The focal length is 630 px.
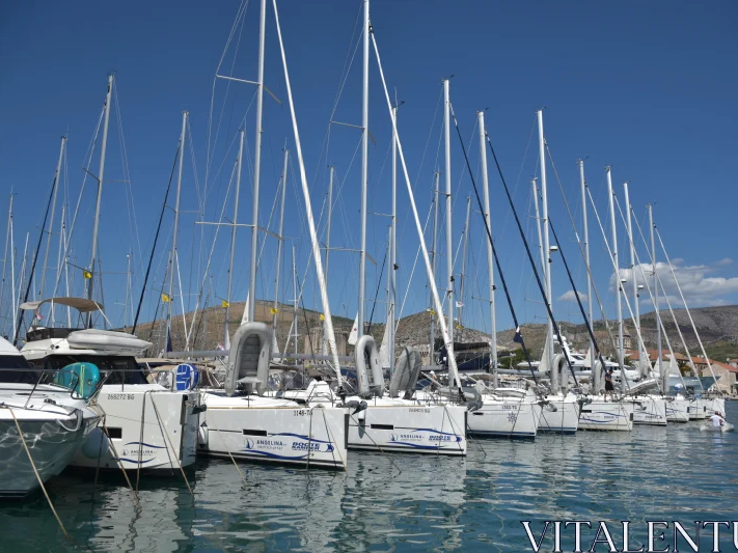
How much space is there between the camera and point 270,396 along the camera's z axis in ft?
62.9

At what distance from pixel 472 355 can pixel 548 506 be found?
23811mm

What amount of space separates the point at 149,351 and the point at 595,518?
69.2 ft

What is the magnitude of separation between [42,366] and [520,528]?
13.0m

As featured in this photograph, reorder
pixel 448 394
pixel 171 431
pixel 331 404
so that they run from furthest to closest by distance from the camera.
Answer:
1. pixel 448 394
2. pixel 331 404
3. pixel 171 431

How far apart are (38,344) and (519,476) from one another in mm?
13833

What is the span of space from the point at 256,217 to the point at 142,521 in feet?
34.3

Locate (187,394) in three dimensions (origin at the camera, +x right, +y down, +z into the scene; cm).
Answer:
(-435, 284, 1520)

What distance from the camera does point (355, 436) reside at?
2159 cm

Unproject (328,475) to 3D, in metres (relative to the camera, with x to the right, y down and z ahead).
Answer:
(-1.06, 5.22, 16.51)

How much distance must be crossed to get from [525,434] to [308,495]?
14632mm

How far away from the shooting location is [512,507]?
45.0 feet

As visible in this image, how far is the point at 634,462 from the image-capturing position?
836 inches

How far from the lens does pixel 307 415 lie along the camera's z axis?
17076mm

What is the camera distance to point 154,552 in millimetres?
10053

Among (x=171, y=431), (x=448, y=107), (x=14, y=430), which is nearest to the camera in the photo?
(x=14, y=430)

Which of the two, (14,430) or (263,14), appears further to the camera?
(263,14)

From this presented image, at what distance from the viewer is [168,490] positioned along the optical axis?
46.8ft

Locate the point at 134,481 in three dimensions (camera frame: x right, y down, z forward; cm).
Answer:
(-544, 477, 1475)

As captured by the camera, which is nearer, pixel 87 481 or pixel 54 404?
pixel 54 404

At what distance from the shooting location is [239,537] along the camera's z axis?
10.9 metres

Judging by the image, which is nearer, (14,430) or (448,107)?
(14,430)

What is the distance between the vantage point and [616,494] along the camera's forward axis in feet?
50.7
